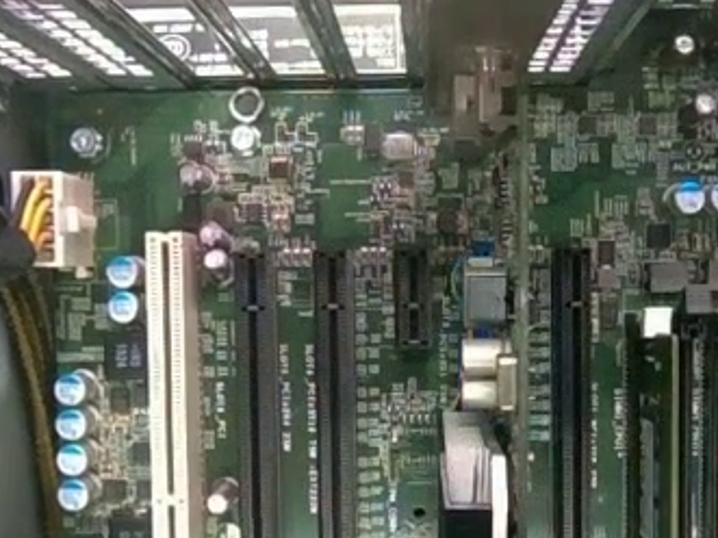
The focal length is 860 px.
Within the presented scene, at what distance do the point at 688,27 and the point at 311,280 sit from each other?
0.116m

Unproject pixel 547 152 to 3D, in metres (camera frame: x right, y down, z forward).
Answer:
(0.049, -0.030, 0.222)

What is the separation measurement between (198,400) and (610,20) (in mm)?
135

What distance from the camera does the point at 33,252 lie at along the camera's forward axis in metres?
0.193

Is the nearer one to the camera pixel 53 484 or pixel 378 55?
pixel 378 55

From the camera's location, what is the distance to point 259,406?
0.736 ft

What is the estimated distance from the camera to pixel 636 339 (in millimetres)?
217

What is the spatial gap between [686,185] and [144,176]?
139 mm

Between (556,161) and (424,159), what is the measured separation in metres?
0.035

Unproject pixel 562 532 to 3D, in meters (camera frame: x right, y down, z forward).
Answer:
(0.053, 0.069, 0.216)

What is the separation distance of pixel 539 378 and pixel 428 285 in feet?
0.124

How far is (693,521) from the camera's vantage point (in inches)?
8.43

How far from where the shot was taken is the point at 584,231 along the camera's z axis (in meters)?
0.220

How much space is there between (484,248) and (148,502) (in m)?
0.110

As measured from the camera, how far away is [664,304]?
0.218 metres

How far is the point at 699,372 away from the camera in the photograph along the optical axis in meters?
0.214

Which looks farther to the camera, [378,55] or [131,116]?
[131,116]

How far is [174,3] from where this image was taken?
0.169m

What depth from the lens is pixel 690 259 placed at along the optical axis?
217mm

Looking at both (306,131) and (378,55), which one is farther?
(306,131)

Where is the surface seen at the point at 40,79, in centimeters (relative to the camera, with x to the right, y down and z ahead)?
(-7.8, -4.6, 22.1)
